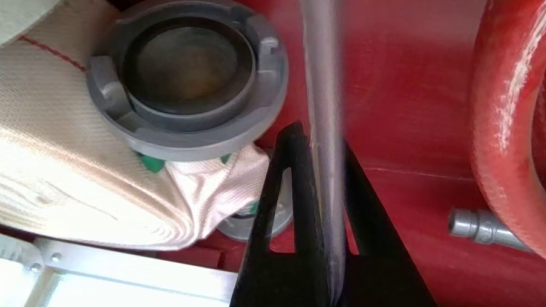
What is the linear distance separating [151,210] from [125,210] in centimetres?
2.0

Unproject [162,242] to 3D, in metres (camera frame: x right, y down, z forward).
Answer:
(-0.095, 0.077, 0.344)

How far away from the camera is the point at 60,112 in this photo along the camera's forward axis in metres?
0.191

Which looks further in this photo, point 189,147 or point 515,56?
point 189,147

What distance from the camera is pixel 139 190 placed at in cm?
24.6

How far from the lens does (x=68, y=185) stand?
0.241 m

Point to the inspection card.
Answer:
(319, 48)

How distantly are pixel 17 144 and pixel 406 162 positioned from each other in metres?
0.355

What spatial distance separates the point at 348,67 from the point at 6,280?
36.7cm

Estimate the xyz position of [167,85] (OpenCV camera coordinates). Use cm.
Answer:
(-5.4, -3.5, 20.4)

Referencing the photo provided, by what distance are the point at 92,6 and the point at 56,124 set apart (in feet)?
0.239

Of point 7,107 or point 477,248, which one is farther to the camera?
point 477,248

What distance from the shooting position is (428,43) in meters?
0.256

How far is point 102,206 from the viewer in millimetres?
280

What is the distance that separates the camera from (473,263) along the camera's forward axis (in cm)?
39.5

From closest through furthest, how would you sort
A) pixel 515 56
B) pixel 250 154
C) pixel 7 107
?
pixel 515 56
pixel 7 107
pixel 250 154

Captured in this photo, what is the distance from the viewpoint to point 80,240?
38.1cm

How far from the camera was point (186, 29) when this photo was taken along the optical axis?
220 mm
